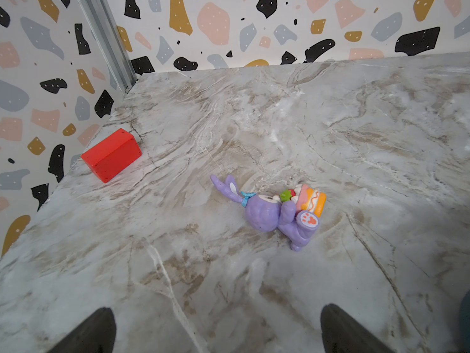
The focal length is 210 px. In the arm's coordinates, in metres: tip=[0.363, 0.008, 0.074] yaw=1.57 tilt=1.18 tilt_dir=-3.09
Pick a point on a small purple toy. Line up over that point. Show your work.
Small purple toy: pixel (272, 211)
Spot straight below the gripper: (230, 341)
Gap right in the image ≈ 0.038 m
Gap up in the image ≈ 0.072 m
Image right, in the arm's axes = (cos(yaw), sin(yaw)) = (cos(1.57), sin(1.57)) = (0.001, 1.000)
Image up, in the arm's axes = (-sin(yaw), cos(yaw)) = (-1.000, 0.001)
Move = gap right · image right + gap up · image up = 0.038 · (0.001, 1.000) + 0.072 · (-1.000, 0.001) = (-0.072, 0.038) m
Goal = tip + move = (0.363, 0.008) + (-0.072, 0.038) = (0.291, 0.046) m
Distance to move = √((-0.072)² + 0.038²) = 0.081 m
Lined up to begin with (within 0.02 m)? 0.081 ≥ 0.02, so no
